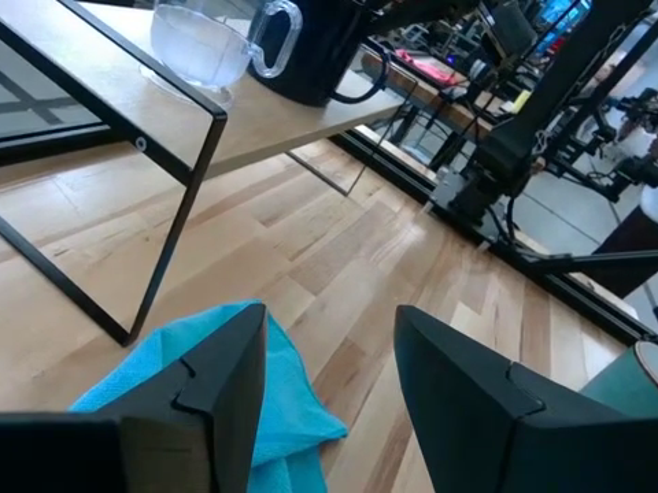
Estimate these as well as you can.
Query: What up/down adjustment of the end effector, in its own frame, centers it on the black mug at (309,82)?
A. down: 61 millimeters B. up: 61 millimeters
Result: B.
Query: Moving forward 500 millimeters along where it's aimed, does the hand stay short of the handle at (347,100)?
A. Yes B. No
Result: B.
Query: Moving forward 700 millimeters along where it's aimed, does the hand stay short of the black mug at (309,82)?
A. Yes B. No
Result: B.
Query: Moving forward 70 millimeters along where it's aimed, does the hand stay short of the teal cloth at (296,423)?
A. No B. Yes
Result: B.
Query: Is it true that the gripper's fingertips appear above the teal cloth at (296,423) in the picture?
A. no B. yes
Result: B.
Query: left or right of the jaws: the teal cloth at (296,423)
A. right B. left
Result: B.
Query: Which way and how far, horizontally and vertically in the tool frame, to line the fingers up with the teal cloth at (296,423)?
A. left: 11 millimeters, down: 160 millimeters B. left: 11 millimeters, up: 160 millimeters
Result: A.
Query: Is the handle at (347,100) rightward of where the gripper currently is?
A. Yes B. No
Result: A.
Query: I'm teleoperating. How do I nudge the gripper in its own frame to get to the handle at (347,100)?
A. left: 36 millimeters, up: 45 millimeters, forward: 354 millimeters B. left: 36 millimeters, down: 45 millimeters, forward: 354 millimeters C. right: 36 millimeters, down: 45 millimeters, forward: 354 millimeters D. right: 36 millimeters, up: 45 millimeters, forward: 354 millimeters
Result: D.
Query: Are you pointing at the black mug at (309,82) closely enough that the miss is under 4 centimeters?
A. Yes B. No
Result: B.
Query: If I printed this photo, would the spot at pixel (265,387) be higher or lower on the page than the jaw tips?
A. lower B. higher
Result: A.
